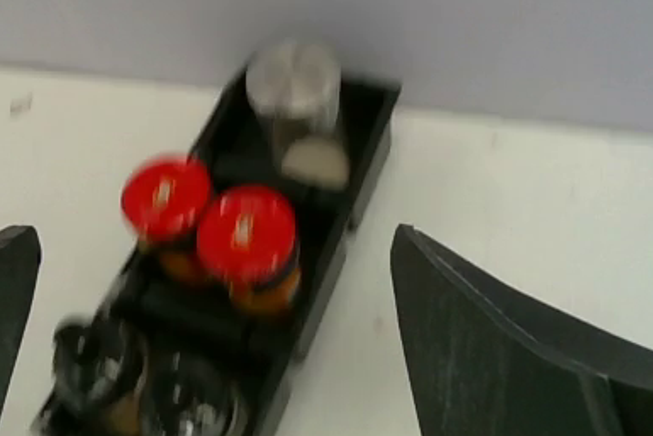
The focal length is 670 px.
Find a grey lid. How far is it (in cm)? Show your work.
Position in the image: (292, 78)
Opposite edges: (246, 78), (340, 78)
Apparent size = 340 - 246 = 94 px
Physical size ≈ 6.9 cm
Distance = focal length × physical size / apparent size = 670 × 6.9 / 94 = 49.2 cm
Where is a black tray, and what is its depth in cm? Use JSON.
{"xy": [182, 319], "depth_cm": 47.8}
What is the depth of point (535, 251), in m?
0.532
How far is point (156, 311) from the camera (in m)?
0.486
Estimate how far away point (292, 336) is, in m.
0.454
